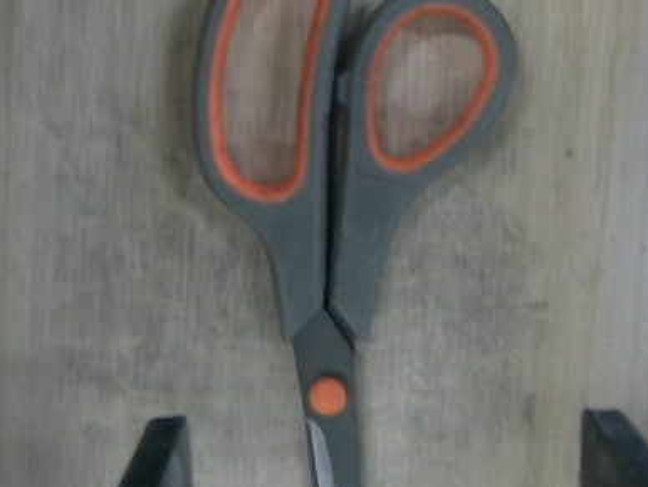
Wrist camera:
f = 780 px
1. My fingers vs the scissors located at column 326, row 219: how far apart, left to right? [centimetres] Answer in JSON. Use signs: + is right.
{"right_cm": -1.2}
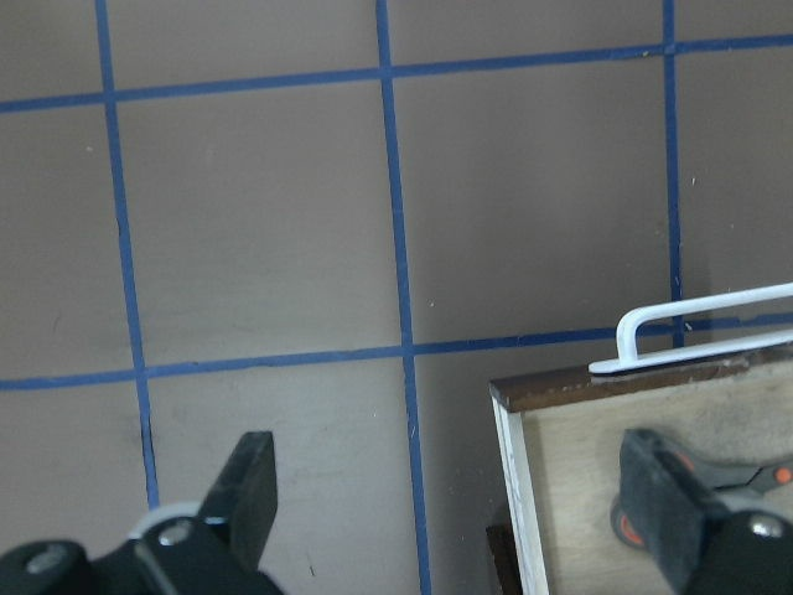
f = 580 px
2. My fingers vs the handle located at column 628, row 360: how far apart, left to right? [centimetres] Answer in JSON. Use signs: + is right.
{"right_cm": 12.0}
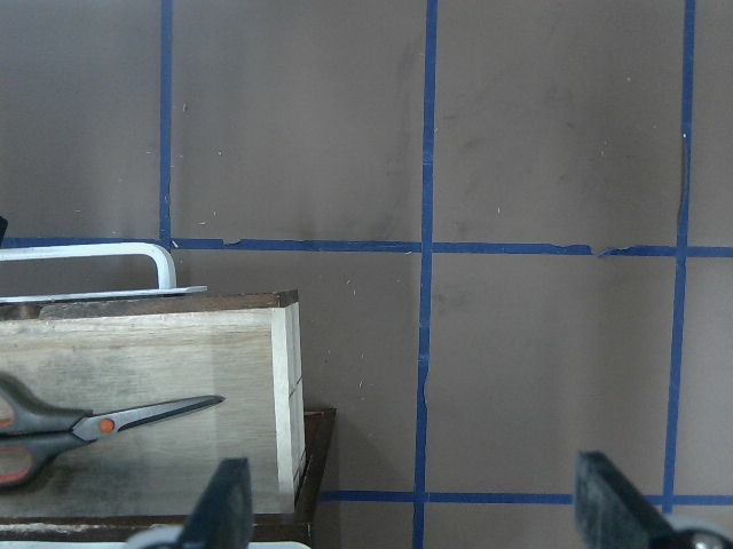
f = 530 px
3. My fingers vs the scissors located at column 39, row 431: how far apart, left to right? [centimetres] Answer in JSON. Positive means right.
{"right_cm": -24.9}
